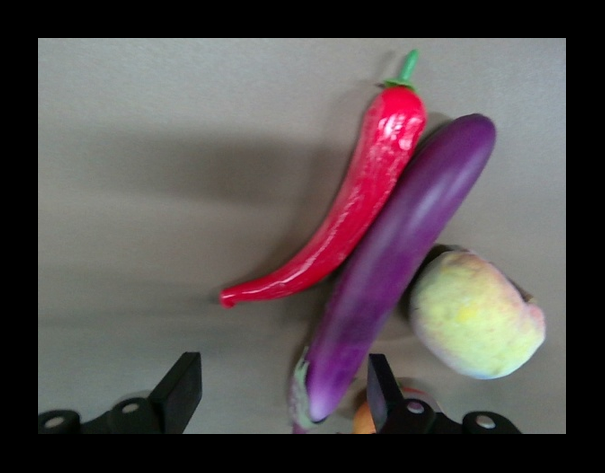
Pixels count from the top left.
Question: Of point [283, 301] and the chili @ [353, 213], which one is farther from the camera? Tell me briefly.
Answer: Of the two, the chili @ [353, 213] and point [283, 301], the farther is point [283, 301].

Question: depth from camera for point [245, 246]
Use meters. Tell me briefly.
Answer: The z-distance from the camera to point [245, 246] is 0.204 meters.

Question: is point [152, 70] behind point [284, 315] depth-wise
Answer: No.

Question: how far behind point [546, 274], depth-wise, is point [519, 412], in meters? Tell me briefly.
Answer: The depth of point [519, 412] exceeds that of point [546, 274] by 0.060 meters.

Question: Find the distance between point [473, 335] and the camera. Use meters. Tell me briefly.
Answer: The estimated depth of point [473, 335] from the camera is 0.190 meters.

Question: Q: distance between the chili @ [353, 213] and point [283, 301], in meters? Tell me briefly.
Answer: A string stretched from the chili @ [353, 213] to point [283, 301] would measure 0.077 meters.

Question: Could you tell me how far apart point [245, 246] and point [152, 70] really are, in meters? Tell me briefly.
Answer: The straight-line distance between point [245, 246] and point [152, 70] is 0.100 meters.

